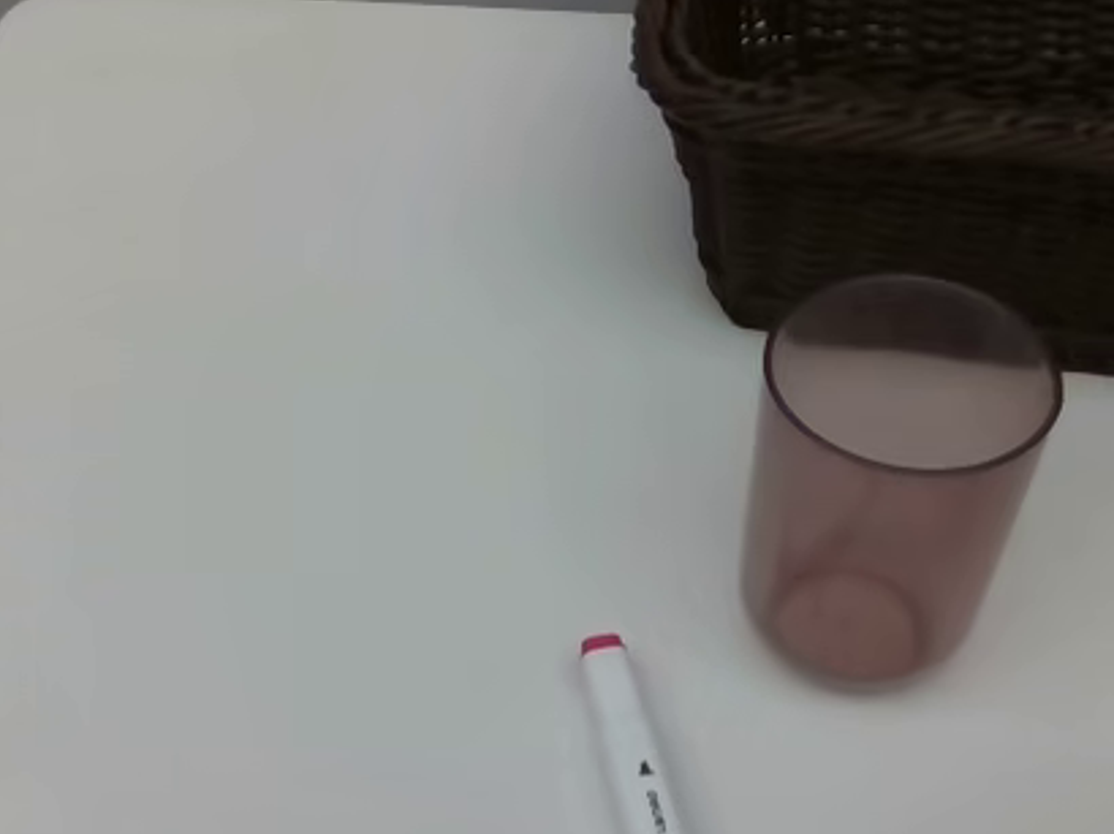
(1) Can you tell whether the translucent mauve cup is broader than 0.1 m?
1. Yes 2. No
Solution: 2.
(2) Check which of the dark brown basket and the translucent mauve cup is farther from the camera.
1. the dark brown basket 2. the translucent mauve cup
Solution: 1.
(3) Give me the direct distance from the translucent mauve cup located at (900,479) to the dark brown basket located at (957,205).
1. 0.122 m 2. 0.049 m 3. 0.078 m 4. 0.031 m
Solution: 1.
